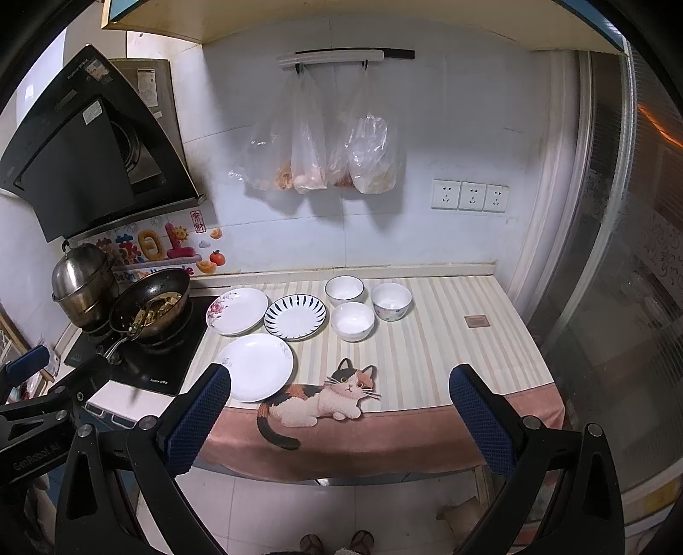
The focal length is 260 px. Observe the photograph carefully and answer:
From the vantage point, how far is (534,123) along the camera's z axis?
19.88 inches

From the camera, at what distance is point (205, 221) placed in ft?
2.414

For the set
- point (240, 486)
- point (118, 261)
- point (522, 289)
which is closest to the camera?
point (522, 289)

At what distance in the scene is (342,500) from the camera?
889mm

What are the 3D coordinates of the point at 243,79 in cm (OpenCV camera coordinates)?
(-24.8, -52.7, 46.9)

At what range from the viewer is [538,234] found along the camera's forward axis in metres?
0.612

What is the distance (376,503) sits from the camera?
2.842 ft

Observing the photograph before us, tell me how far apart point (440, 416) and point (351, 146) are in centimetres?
60.7

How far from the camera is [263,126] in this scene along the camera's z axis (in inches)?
19.94

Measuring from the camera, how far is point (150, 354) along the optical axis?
63.2 cm

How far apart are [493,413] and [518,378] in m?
0.619

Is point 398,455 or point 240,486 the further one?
point 240,486

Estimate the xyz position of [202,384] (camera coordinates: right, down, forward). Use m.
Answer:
(-0.059, 0.040, 0.095)

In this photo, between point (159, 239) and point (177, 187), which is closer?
point (177, 187)

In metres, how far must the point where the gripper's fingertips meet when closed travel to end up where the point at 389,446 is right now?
0.434

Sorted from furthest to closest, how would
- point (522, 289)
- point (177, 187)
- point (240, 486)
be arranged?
1. point (240, 486)
2. point (522, 289)
3. point (177, 187)

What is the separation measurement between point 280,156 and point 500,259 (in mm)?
795

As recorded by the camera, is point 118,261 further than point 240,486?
No

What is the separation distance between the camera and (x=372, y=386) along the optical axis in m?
0.567

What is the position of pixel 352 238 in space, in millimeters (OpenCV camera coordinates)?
(31, -154, 788)

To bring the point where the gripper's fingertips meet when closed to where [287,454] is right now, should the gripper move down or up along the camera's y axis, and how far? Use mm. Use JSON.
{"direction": "down", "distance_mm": 300}

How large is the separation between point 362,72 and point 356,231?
459mm

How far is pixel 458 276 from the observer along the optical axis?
0.855 meters

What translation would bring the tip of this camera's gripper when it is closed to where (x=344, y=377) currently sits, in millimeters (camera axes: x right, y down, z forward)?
(4, 167, 462)

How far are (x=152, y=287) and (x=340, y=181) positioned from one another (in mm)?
695

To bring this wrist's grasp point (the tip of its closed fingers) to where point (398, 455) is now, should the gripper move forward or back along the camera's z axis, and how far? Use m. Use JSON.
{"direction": "forward", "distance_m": 0.333}

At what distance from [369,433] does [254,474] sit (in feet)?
1.192
